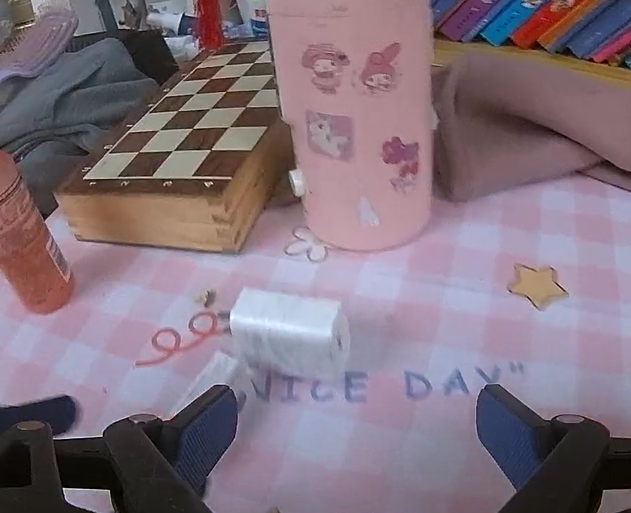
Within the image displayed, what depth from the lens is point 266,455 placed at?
0.23 meters

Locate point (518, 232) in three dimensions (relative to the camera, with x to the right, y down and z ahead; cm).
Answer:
(13.2, -1.6, 31.8)

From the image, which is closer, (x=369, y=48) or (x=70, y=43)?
(x=369, y=48)

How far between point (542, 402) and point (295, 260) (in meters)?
0.17

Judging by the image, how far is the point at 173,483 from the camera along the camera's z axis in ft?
0.23

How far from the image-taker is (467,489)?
204 millimetres

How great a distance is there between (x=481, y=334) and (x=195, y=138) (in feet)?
0.78

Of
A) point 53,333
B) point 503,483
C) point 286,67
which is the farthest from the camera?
point 53,333

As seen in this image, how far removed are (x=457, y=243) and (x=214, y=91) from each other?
24.4cm

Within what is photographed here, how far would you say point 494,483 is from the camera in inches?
8.01

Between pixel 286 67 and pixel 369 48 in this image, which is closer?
pixel 369 48

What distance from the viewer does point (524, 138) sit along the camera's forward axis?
1.142ft

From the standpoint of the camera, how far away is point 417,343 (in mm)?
266

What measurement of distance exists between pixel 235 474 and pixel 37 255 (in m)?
0.19

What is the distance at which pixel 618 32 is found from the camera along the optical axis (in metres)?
0.39

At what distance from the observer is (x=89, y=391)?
0.882 feet

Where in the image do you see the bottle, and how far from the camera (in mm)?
(11, 234), 275 mm

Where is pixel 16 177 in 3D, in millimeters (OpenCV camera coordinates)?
(-181, -48, 270)
